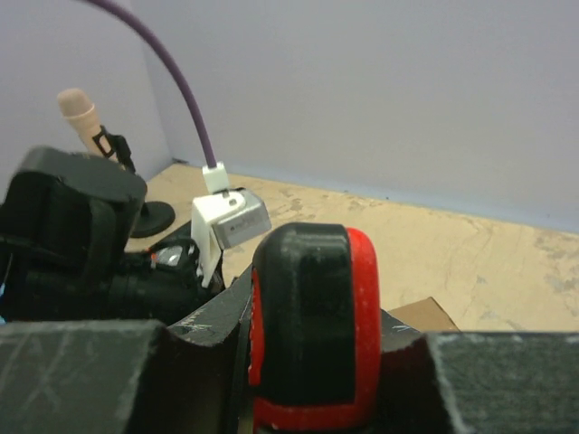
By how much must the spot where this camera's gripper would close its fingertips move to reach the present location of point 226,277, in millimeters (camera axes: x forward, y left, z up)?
(452, 117, -74)

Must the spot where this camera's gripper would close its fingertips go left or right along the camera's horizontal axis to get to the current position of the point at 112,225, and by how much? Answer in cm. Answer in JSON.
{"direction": "left", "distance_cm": 11.2}

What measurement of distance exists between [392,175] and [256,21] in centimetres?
41.0

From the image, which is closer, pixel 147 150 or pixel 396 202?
pixel 396 202

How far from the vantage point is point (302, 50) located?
68.0 centimetres

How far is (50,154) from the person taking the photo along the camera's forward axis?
0.207 m

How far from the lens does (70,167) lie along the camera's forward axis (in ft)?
0.684

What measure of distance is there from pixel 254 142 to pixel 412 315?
593 millimetres

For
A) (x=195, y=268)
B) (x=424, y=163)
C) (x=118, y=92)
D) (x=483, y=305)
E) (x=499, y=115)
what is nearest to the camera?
(x=195, y=268)

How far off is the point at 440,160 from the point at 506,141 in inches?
4.55

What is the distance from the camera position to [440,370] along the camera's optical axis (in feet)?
0.105

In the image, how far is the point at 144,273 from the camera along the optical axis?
0.859 ft

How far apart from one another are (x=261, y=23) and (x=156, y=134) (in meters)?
0.424

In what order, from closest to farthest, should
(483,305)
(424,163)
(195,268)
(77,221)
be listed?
(77,221)
(195,268)
(483,305)
(424,163)

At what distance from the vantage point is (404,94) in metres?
0.649

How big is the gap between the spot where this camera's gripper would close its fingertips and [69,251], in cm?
15.4

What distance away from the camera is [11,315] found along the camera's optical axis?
0.224 metres

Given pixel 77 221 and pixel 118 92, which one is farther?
pixel 118 92

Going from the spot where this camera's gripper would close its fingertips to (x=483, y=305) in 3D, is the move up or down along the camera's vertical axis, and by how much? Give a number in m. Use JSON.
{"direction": "down", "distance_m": 0.105}

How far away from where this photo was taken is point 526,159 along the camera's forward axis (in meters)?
0.626

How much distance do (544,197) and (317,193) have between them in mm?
438

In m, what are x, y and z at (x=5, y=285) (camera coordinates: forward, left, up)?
(0.221, 0.183, -0.040)

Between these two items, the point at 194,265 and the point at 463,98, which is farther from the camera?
the point at 463,98

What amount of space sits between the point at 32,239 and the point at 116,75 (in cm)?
71.6

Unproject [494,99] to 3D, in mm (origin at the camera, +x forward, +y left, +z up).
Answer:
(593, -333, 208)

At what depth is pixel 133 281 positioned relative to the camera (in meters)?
0.253

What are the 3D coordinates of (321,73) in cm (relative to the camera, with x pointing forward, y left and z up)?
(69.1, -4.9, 29.0)
